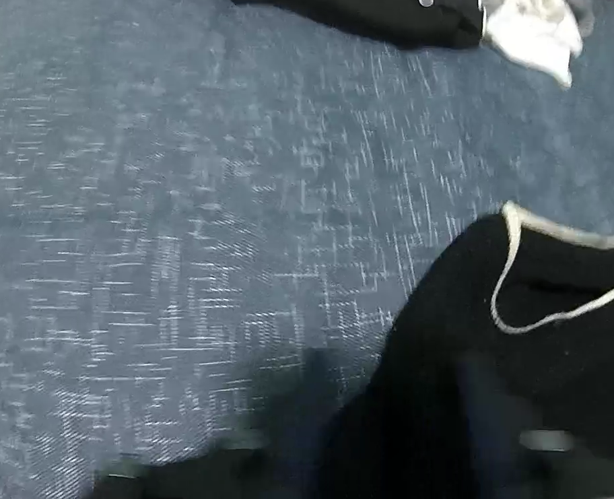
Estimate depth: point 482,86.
I'd say 10.7 in.
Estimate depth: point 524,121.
I'd say 10.2 in.
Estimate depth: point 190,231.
I'd say 7.4 in.
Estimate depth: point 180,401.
I'd say 5.9 in.
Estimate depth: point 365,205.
I'd say 8.0 in.
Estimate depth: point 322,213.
I'd say 7.8 in.
